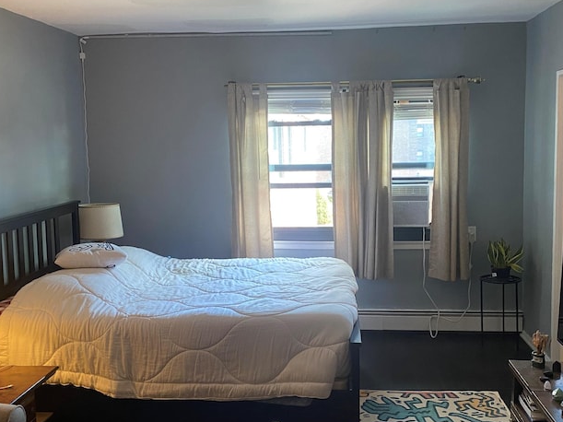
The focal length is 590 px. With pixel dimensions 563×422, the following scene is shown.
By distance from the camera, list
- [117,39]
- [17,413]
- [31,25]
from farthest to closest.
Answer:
[117,39] > [31,25] > [17,413]

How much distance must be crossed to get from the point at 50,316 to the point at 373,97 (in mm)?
2803

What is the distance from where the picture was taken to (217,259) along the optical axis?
470cm

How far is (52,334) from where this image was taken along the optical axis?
3091mm

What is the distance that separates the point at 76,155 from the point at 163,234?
3.11ft

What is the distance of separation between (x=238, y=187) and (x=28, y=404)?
8.21 ft

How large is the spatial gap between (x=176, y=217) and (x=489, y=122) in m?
2.64

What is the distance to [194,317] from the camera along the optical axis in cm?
304

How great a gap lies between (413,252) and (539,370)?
82.4 inches

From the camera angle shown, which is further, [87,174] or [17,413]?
[87,174]

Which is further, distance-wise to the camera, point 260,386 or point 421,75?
point 421,75

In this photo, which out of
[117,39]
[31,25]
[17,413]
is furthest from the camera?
[117,39]

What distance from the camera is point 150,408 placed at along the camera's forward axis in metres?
3.07

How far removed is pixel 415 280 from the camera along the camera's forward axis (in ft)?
15.9

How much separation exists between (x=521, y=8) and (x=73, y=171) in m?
3.50

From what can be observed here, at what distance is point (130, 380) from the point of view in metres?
3.02

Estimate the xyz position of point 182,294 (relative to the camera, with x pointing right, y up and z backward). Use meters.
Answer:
(-0.59, -0.49, -3.51)

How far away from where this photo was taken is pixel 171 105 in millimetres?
4842

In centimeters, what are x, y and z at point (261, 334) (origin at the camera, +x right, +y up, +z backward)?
(-10, -62, -297)

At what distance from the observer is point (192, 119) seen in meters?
4.84

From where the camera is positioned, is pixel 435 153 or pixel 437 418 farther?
pixel 435 153

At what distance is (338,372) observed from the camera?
2931 mm

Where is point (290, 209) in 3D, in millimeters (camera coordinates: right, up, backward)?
(77, 12, -4918)
